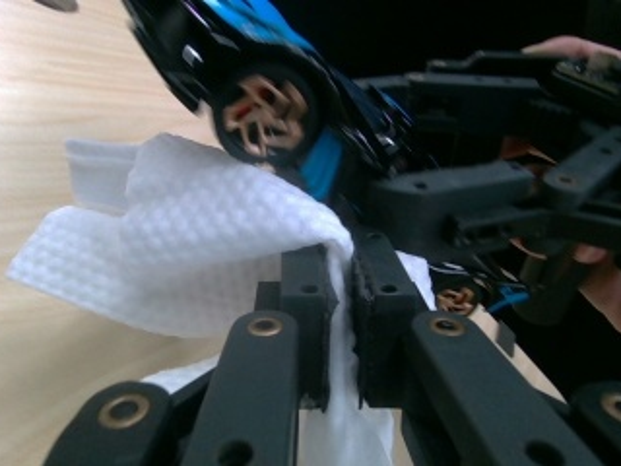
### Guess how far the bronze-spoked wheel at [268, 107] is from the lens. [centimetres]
8.8 cm

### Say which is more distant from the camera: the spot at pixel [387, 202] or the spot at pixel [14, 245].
The spot at pixel [14, 245]

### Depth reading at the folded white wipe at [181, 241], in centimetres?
9.3 cm

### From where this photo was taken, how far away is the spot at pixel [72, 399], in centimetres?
14.0 cm

